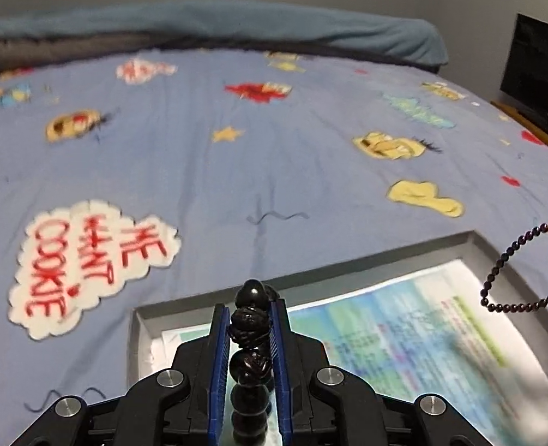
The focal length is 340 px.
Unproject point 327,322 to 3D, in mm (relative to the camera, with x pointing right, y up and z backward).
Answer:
(39, -71, -232)

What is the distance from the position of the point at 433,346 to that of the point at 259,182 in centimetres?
23.9

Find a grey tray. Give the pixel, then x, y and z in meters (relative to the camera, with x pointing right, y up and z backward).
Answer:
(414,248), at (0.114, -0.020, -0.255)

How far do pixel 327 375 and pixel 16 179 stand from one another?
420 mm

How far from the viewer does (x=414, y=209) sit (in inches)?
13.77

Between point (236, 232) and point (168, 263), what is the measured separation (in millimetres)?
68

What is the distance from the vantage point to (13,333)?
181mm

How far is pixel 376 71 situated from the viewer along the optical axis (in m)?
0.88

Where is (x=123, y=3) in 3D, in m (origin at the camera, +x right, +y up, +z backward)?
(-0.870, 1.327, -1.545)

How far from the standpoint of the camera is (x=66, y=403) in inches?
2.23

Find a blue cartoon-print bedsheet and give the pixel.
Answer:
(197, 153)

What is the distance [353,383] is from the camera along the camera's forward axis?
71 mm

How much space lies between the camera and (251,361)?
0.11 metres

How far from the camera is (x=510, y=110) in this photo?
122.1 cm

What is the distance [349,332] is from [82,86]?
2.221ft

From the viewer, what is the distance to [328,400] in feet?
0.23

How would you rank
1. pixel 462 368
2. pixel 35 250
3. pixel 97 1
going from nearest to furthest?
pixel 462 368, pixel 35 250, pixel 97 1

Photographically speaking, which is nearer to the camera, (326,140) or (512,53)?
(326,140)

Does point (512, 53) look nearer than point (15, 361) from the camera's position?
No
